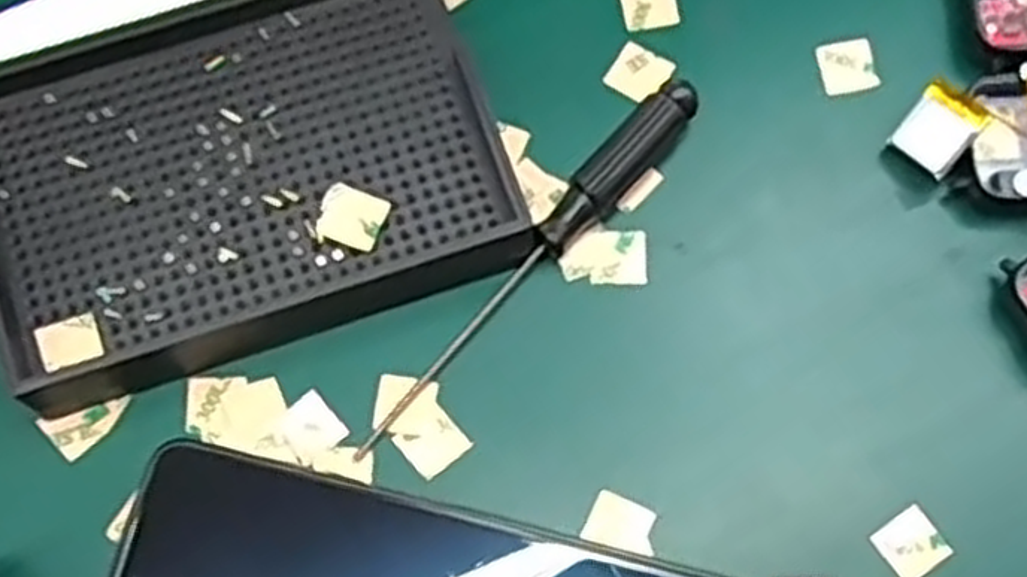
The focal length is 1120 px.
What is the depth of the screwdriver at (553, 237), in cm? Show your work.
Edge pixels: (692, 86), (358, 449)
True size parallel to the image plane: about 13.1 cm
Apparent size = sqrt((692 - 358)^2 + (449 - 86)^2) = 493 px
Distance = focal length * true size / apparent size = 1120 * 13.1 / 493 = 29.8 cm
